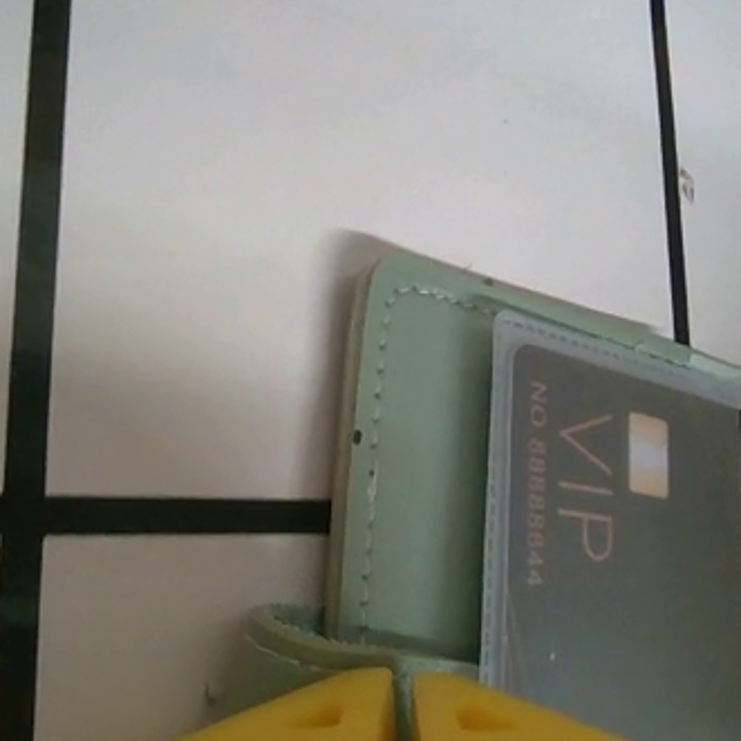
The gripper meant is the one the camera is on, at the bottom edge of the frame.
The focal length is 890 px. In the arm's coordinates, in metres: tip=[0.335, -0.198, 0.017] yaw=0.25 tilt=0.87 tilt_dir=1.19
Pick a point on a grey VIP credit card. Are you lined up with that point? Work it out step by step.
Grey VIP credit card: pixel (616, 542)
Spot straight below the gripper: (352, 701)
Gap right in the image ~ 0.034 m
Gap up in the image ~ 0.018 m
Image right, in the arm's axes = (cos(yaw), sin(yaw)) = (cos(0.25), sin(0.25)) = (0.969, 0.247)
Image up, in the arm's axes = (-sin(yaw), cos(yaw)) = (-0.247, 0.969)
Move = gap right * image right + gap up * image up = 0.034 * (0.969, 0.247) + 0.018 * (-0.247, 0.969) = (0.029, 0.026) m
Goal = tip + move = (0.335, -0.198) + (0.029, 0.026) = (0.364, -0.172) m
Distance to move = sqrt(0.029**2 + 0.026**2) = 0.039 m
Lined up (within 0.02 m)? 0.039 >= 0.02, so no
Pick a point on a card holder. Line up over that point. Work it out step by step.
Card holder: pixel (415, 453)
Spot straight below the gripper: (352, 701)
Gap right in the image ~ 0.004 m
Gap up in the image ~ 0.029 m
Image right, in the arm's axes = (cos(yaw), sin(yaw)) = (cos(0.25), sin(0.25)) = (0.969, 0.247)
Image up, in the arm's axes = (-sin(yaw), cos(yaw)) = (-0.247, 0.969)
Move = gap right * image right + gap up * image up = 0.004 * (0.969, 0.247) + 0.029 * (-0.247, 0.969) = (-0.003, 0.029) m
Goal = tip + move = (0.335, -0.198) + (-0.003, 0.029) = (0.332, -0.169) m
Distance to move = sqrt((-0.003)**2 + 0.029**2) = 0.029 m
Lined up before the move (within 0.02 m)? 0.029 >= 0.02, so no
